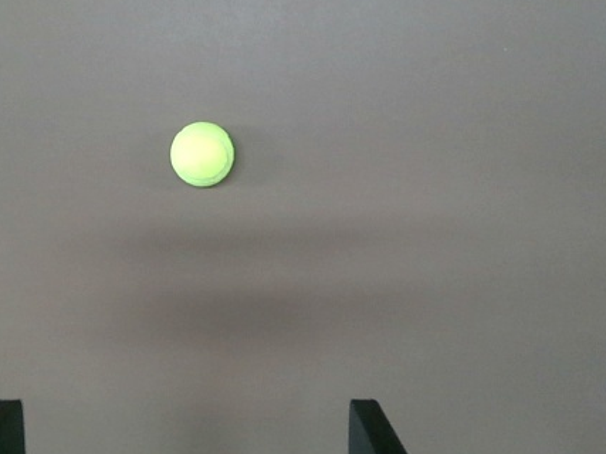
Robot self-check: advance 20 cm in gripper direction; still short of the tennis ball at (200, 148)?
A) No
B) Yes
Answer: B
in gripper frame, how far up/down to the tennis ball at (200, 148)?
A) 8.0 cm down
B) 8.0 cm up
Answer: B
